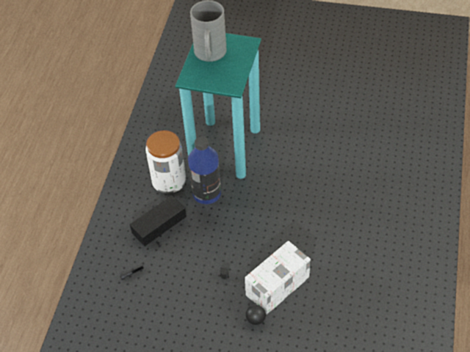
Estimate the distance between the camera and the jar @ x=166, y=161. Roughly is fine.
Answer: Around 1.8 m.
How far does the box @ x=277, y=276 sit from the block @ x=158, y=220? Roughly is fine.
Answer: Around 0.3 m.
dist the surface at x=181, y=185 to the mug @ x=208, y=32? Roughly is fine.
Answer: Around 0.4 m.
